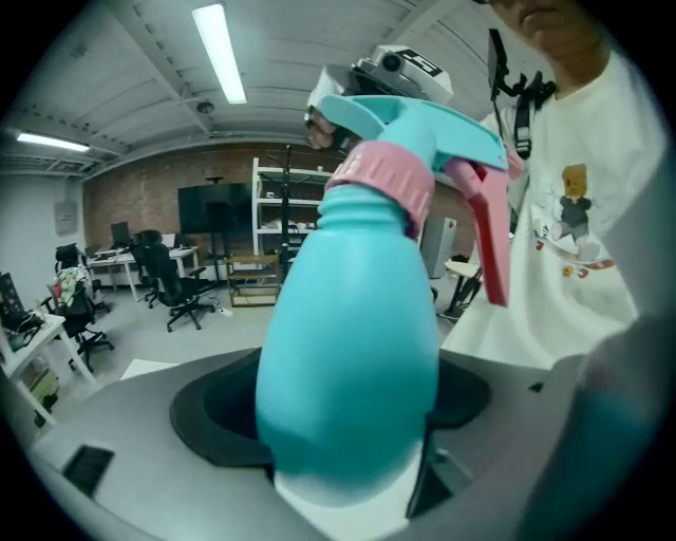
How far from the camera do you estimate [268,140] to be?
215.5 cm

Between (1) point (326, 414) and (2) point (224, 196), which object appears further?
(2) point (224, 196)

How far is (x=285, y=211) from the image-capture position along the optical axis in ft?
3.901

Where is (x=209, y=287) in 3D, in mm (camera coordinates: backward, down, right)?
(-2342, 302, -2195)

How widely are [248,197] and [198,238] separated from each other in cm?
126.2

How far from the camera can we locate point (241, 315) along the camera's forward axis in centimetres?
187.6

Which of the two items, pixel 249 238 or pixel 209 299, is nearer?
pixel 209 299

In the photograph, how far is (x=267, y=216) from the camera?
2616mm

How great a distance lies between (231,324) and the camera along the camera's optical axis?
1.668 metres

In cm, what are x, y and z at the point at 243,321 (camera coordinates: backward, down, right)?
(-175.9, 63.2, -114.2)

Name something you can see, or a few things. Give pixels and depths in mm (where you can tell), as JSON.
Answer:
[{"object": "pink collar", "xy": [386, 181]}, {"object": "pink trigger", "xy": [487, 238]}, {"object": "teal spray bottle", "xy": [348, 348], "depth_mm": 47}]

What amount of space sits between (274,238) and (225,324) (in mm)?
1691

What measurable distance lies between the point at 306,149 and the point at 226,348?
3.228 meters

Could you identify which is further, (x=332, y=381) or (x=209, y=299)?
(x=209, y=299)

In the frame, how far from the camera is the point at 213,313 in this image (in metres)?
1.819

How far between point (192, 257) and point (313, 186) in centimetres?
250.5

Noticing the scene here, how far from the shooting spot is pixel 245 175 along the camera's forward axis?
2310 mm

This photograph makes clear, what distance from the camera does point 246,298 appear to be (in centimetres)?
211.1
